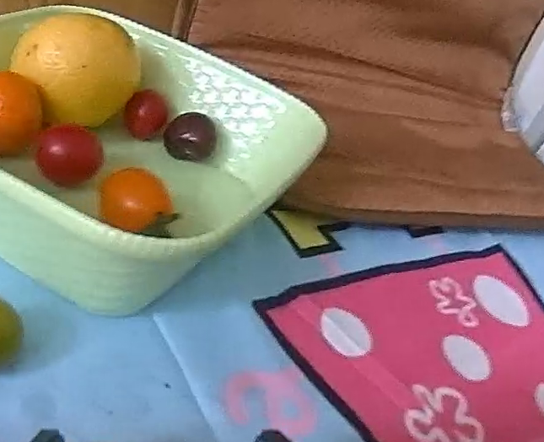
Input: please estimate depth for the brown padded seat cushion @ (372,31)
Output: about 478 mm
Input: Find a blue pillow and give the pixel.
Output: I can't answer that: there isn't a blue pillow in the photo.
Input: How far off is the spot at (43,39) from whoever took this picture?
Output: about 278 mm
